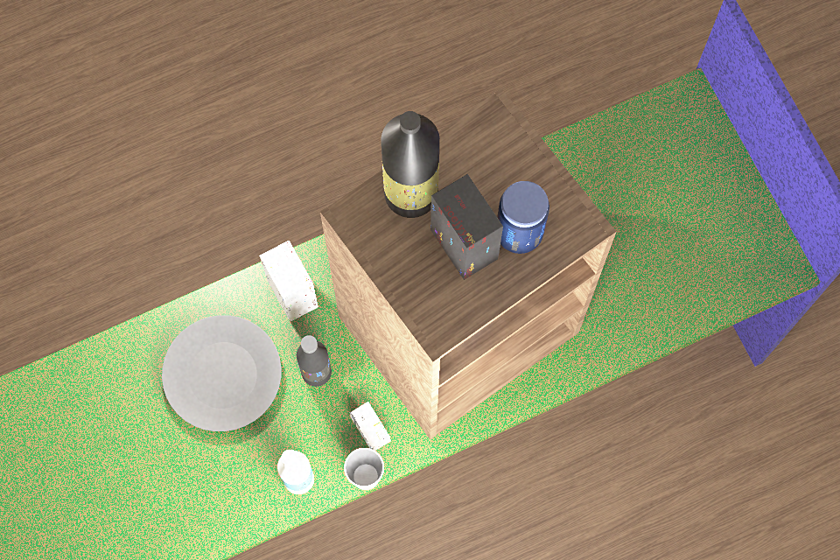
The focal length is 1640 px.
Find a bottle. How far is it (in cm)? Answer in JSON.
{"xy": [410, 164], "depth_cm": 242.5}
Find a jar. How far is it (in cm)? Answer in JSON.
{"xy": [522, 216], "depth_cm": 250.2}
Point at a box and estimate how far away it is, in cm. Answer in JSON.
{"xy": [289, 281], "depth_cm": 312.0}
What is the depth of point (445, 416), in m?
3.21
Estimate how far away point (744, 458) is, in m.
3.91
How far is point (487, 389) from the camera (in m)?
3.23
